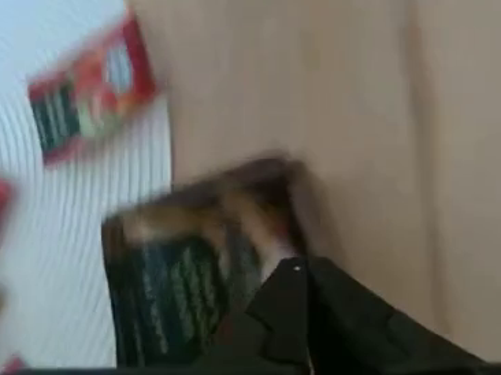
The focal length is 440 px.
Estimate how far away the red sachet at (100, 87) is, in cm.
23.8
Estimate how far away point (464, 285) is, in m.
0.178
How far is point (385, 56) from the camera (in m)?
0.199
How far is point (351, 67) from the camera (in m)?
0.202
